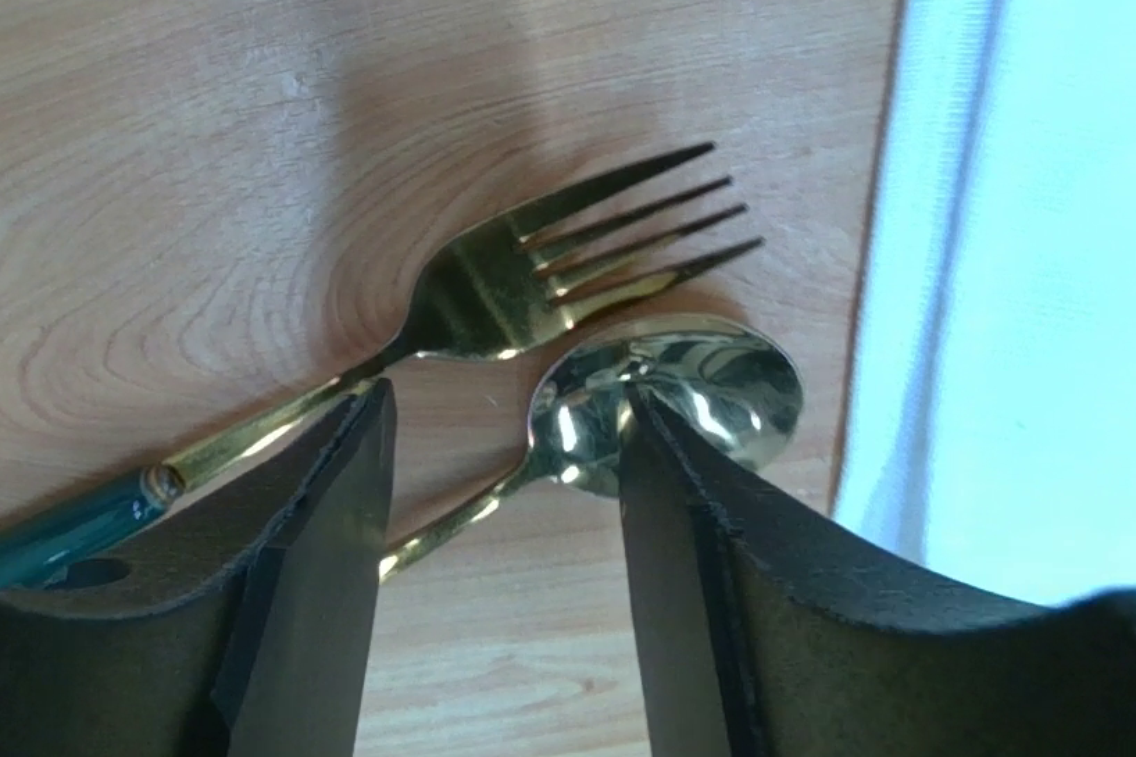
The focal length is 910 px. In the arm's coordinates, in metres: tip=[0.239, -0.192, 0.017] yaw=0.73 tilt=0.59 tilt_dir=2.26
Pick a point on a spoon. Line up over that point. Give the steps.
Spoon: pixel (692, 359)
Spot straight below the gripper: (504, 382)
Gap right in the image ≈ 0.032 m
Gap up in the image ≈ 0.006 m
Image right, in the arm's axes = (cos(yaw), sin(yaw)) = (cos(0.73), sin(0.73)) = (0.745, 0.667)
Image up, in the arm's axes = (-sin(yaw), cos(yaw)) = (-0.667, 0.745)
Move = gap right · image right + gap up · image up = 0.032 · (0.745, 0.667) + 0.006 · (-0.667, 0.745) = (0.020, 0.026) m
Goal = tip + move = (0.239, -0.192) + (0.020, 0.026) = (0.259, -0.166) m
Distance to move = √(0.020² + 0.026²) = 0.033 m
Lined up already (within 0.02 m)? 0.033 ≥ 0.02, so no
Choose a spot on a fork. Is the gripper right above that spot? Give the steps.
Fork: pixel (513, 286)
Spot straight below the gripper: (504, 382)
Gap right in the image ≈ 0.001 m
Gap up in the image ≈ 0.018 m
Image right, in the arm's axes = (cos(yaw), sin(yaw)) = (cos(0.73), sin(0.73)) = (0.745, 0.667)
Image up, in the arm's axes = (-sin(yaw), cos(yaw)) = (-0.667, 0.745)
Move = gap right · image right + gap up · image up = 0.001 · (0.745, 0.667) + 0.018 · (-0.667, 0.745) = (-0.011, 0.014) m
Goal = tip + move = (0.239, -0.192) + (-0.011, 0.014) = (0.228, -0.178) m
Distance to move = √((-0.011)² + 0.014²) = 0.018 m
Lined up (within 0.02 m)? 0.018 < 0.02, so yes
